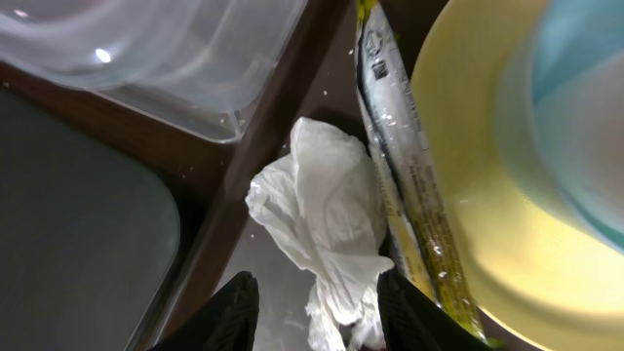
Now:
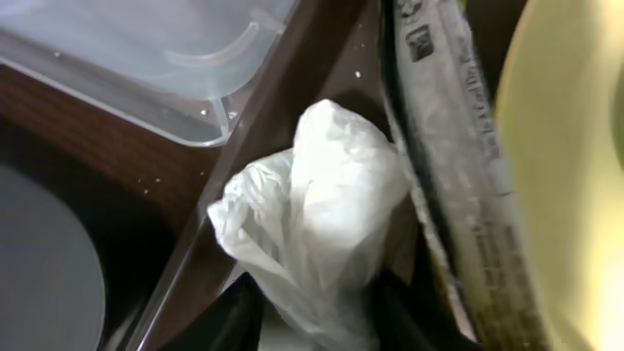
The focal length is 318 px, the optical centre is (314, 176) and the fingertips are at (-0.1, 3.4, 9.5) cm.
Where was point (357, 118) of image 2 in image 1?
[329, 126]
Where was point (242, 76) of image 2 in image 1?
[248, 97]
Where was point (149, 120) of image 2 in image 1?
[185, 125]
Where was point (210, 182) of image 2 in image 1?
[229, 171]
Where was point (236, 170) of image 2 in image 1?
[248, 163]
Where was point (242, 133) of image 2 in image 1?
[249, 136]
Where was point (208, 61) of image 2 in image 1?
[225, 89]
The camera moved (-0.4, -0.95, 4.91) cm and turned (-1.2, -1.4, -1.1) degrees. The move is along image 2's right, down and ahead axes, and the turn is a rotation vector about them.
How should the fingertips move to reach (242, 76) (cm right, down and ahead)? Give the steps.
Same point in image 1: (248, 97)
Lens distortion: small
With the camera's turn undone = (248, 97) rotated by (1.2, 1.4, 1.1) degrees = (257, 89)
Disparity in x = 257 - 242 = 15 px
Pixels from centre = 257 - 314 = -57 px
Depth = (focal length × move right - pixels from centre × move ahead) / disparity = (318 × (-0.4) - (-57) × 4.91) / 15 = (-127.2 - (-279.87)) / 15 = 152.67 / 15 = 10.2 cm
Right of the camera = (x - centre x) × depth / focal length = (242 - 314) × 10.2 / 318 = -2.3 cm
Down from the camera = (y - centre y) × depth / focal length = (76 - 176) × 10.2 / 318 = -3.2 cm
From the fingertips = (right, down, depth) - fingertips = (-2.3, -3.2, 10.2) - (-0.1, 3.4, 9.5) = (-2.2, -6.6, 0.7) cm
Would closing now pinch that exact spot? no
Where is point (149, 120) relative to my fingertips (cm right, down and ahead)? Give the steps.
Same point in image 1: (185, 125)
Lens distortion: small
With the camera's turn undone = (185, 125) rotated by (1.2, 1.4, 1.1) degrees = (195, 116)
Disparity in x = 195 - 149 = 46 px
Pixels from centre = 195 - 314 = -119 px
Depth = (focal length × move right - pixels from centre × move ahead) / disparity = (318 × (-0.4) - (-119) × 4.91) / 46 = (-127.2 - (-584.29)) / 46 = 457.09 / 46 = 9.9 cm
Right of the camera = (x - centre x) × depth / focal length = (149 - 314) × 9.9 / 318 = -5.1 cm
Down from the camera = (y - centre y) × depth / focal length = (120 - 176) × 9.9 / 318 = -1.7 cm
From the fingertips = (right, down, depth) - fingertips = (-5.1, -1.7, 9.9) - (-0.1, 3.4, 9.5) = (-5.0, -5.1, 0.4) cm
Would closing now pinch that exact spot? no
